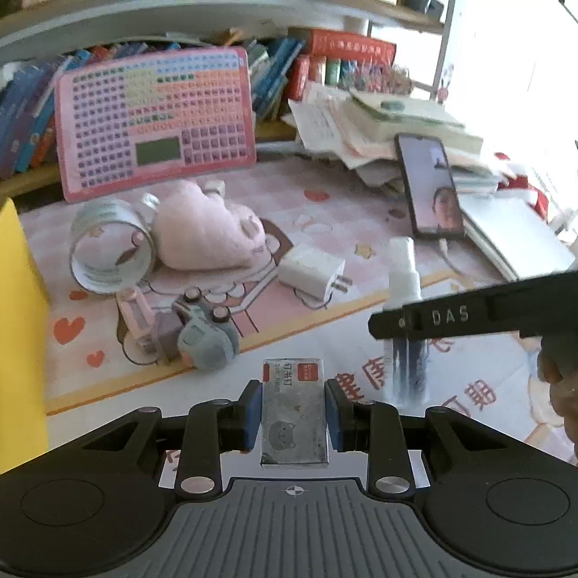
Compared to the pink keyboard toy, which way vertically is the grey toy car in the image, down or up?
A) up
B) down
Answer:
B
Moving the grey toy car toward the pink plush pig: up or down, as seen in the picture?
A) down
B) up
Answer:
B
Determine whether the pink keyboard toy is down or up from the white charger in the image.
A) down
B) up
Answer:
B
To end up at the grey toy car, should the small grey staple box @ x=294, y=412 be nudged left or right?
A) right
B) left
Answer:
B
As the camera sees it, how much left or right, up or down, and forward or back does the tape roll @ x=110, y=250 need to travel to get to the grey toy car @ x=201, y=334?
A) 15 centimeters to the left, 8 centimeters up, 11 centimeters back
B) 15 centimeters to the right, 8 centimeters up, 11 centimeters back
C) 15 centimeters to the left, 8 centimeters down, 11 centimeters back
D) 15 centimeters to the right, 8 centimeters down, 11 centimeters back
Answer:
D
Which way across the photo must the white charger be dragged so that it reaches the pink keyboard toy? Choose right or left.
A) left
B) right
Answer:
A
